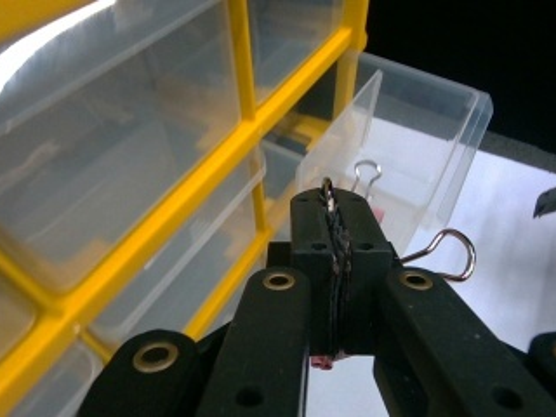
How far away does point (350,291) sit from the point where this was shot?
about 8cm
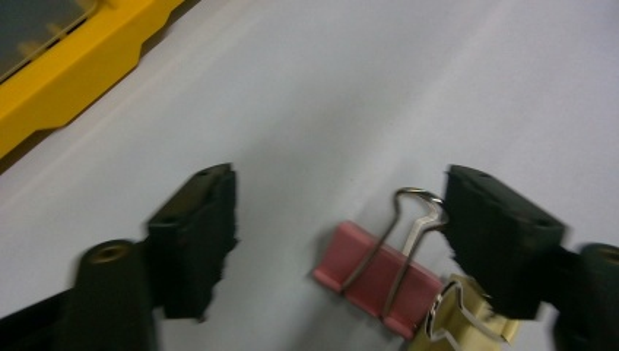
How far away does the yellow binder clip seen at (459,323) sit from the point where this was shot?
about 11cm
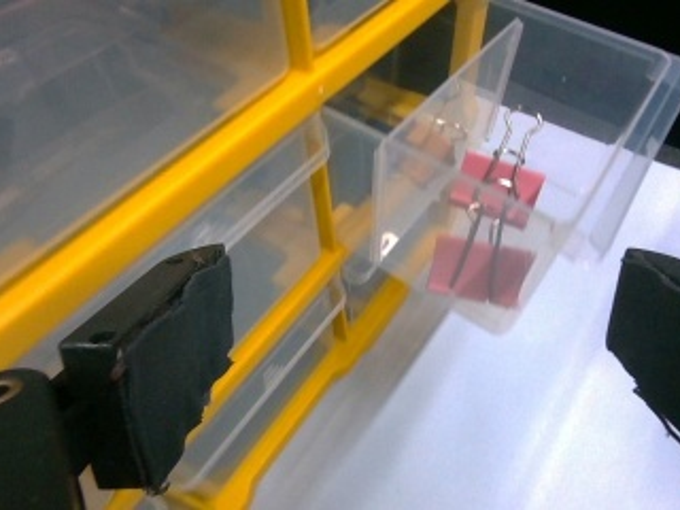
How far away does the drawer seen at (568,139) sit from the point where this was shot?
about 23cm
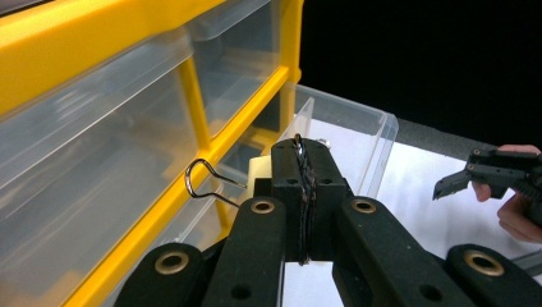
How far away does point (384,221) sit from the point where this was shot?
about 7cm
